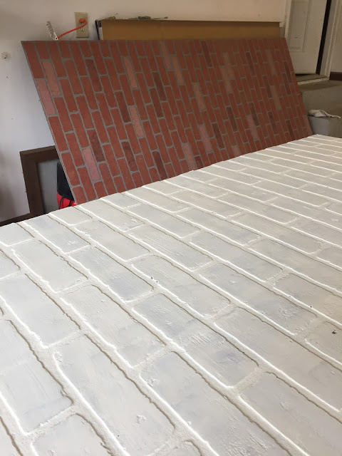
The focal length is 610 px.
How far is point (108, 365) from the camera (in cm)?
237.0
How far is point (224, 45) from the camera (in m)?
4.98
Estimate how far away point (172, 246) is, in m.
2.86
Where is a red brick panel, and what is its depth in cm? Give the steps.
Pixel: (162, 107)
Opposite edges: (46, 115), (298, 96)
Span in pixels = √((298 - 46)² + (115 - 96)²) = 253 px
Real span ≈ 190.0 cm
Distance = focal length · real span / span in pixels = 610 · 190.0 / 253 = 458.1 cm
